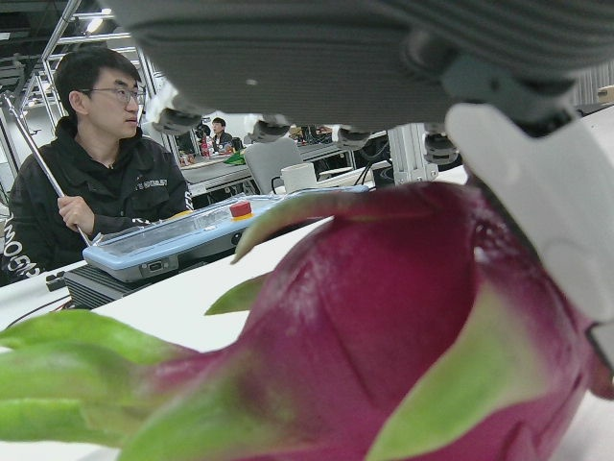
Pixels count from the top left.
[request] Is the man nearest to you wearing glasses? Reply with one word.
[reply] Yes
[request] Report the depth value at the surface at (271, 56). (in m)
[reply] The camera is separated from the surface at (271, 56) by 0.078 metres.
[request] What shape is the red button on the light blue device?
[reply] Round, like a short cylinder
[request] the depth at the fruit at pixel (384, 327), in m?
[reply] The estimated depth of the fruit at pixel (384, 327) from the camera is 0.105 metres.
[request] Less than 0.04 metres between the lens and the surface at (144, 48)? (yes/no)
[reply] No
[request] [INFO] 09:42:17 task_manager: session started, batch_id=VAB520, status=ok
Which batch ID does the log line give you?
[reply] VAB520
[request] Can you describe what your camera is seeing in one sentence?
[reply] A pink dragon fruit with green scales fills the foreground by a gripper, while a person in glasses and a dark jacket looks to the side in a workshop-like room behind it.
